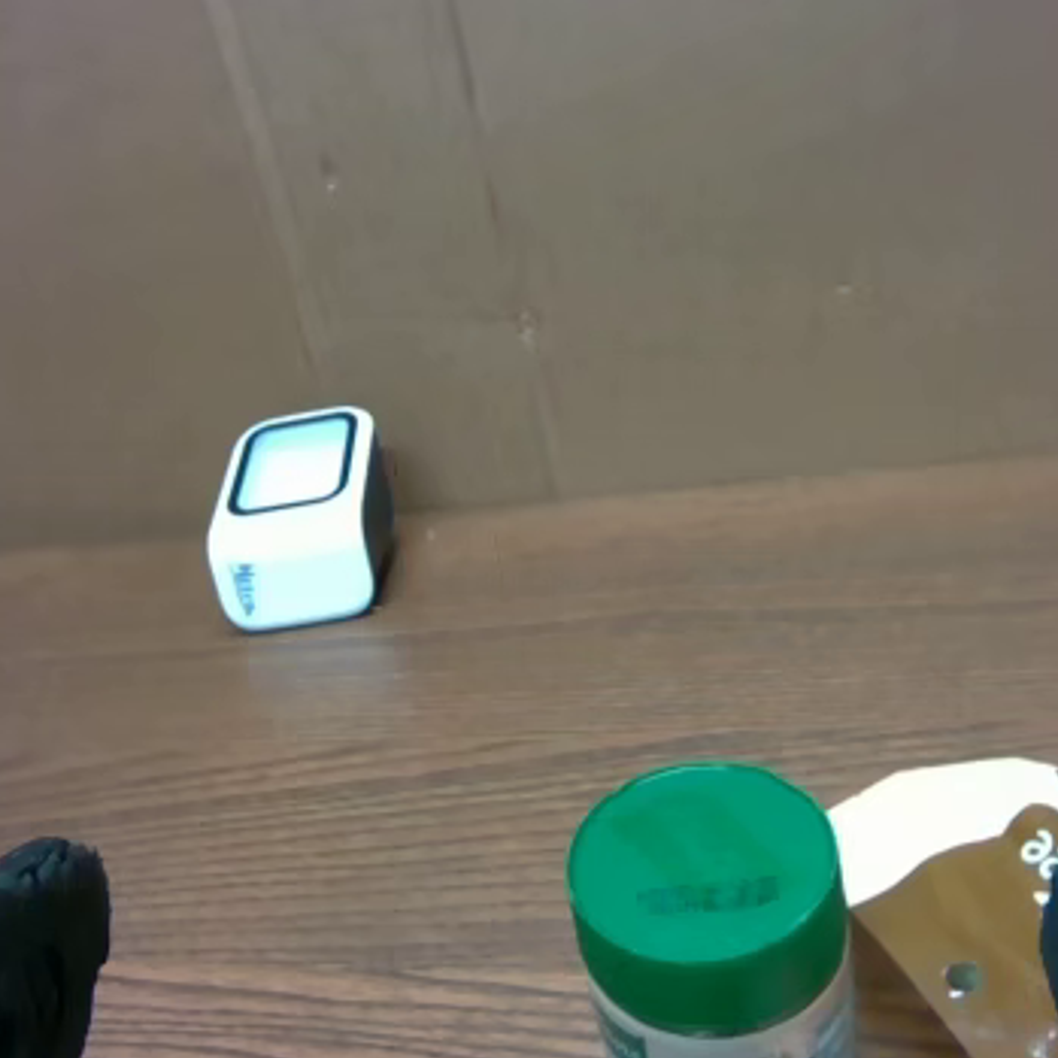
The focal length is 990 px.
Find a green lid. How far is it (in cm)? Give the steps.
Pixel: (704, 889)
Endpoints: (577, 922), (838, 878)
Size in pixels = sqrt((838 - 577)**2 + (922 - 878)**2) = 265 px
True size ~ 5.9 cm
Distance from the camera = focal length * true size / size in pixels = 990 * 5.9 / 265 = 22.0 cm
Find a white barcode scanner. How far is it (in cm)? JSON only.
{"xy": [301, 522], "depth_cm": 54.0}
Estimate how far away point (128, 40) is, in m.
0.576
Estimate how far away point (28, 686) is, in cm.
55.6
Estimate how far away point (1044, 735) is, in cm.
36.9
